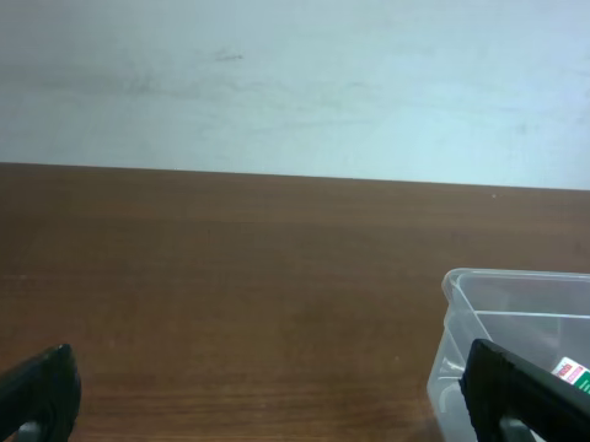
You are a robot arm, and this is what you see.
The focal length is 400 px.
Q: By how much, and which way, is the container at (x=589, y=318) off to the side of the gripper?
A. 21.7 cm left
B. 21.7 cm right
A: B. 21.7 cm right
Q: Determine if the end effector, advanced 6 cm along its pointing direction, would still be short of the container.
A. Yes
B. No
A: A. Yes
